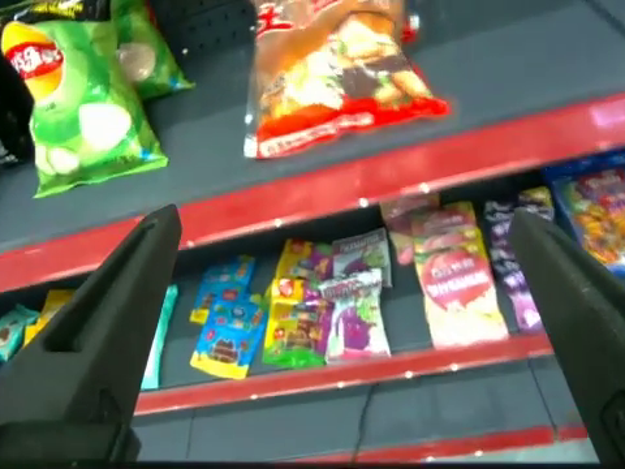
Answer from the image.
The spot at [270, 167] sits 389 mm from the camera.
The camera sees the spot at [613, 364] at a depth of 80 mm.
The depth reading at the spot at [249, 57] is 545 mm.
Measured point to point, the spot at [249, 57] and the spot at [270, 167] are 228 mm apart.
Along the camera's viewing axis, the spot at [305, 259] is 826 mm out.
